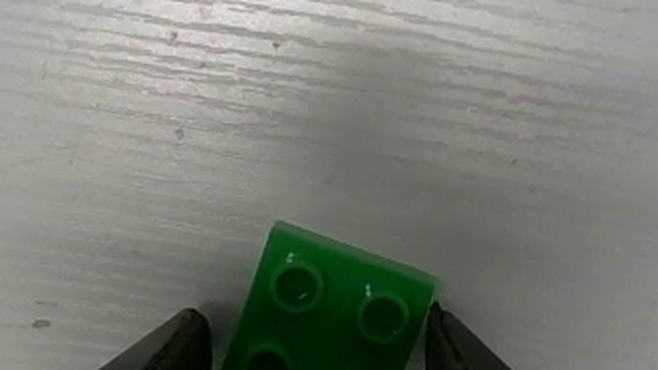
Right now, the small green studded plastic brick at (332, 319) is 1.2 centimetres from the gripper tips.
